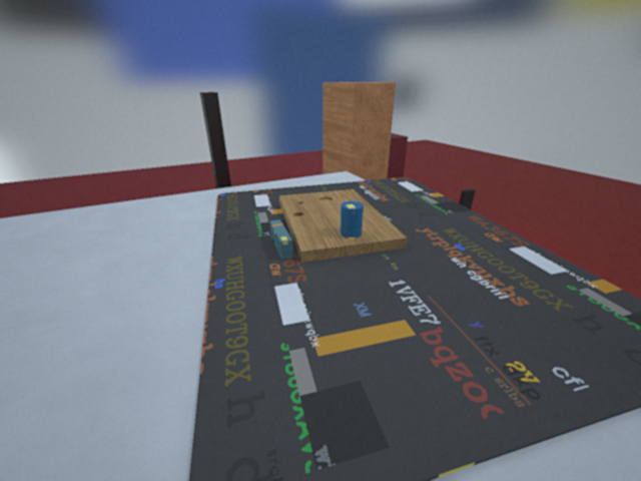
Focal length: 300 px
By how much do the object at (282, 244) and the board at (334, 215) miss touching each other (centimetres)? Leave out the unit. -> 0.7
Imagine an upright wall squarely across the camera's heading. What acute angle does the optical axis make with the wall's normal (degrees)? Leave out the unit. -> 28
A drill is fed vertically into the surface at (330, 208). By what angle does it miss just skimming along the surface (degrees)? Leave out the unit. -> 90
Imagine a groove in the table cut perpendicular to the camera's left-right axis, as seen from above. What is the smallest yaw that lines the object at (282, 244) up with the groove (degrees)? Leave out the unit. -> 19
